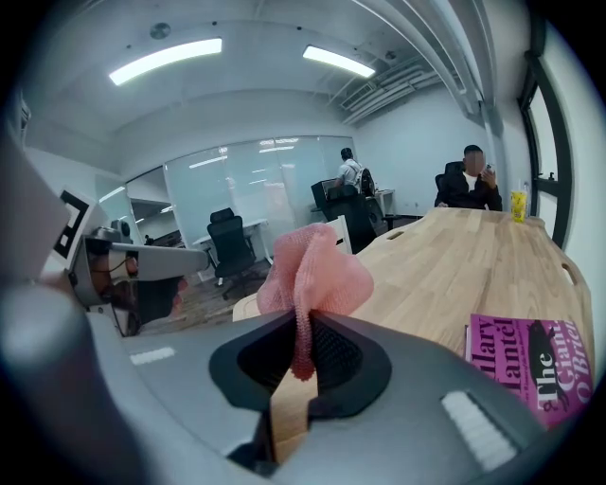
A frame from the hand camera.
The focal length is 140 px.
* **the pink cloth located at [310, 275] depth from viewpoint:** 10.7 centimetres
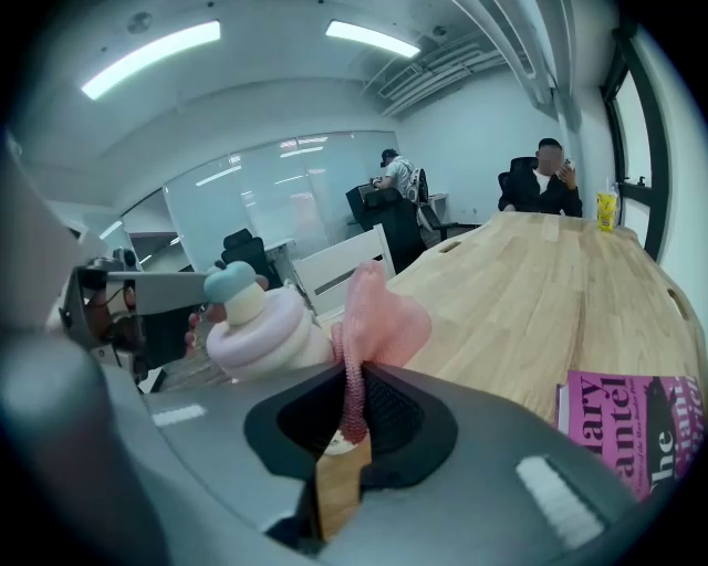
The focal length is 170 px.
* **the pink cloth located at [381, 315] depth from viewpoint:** 11.6 centimetres
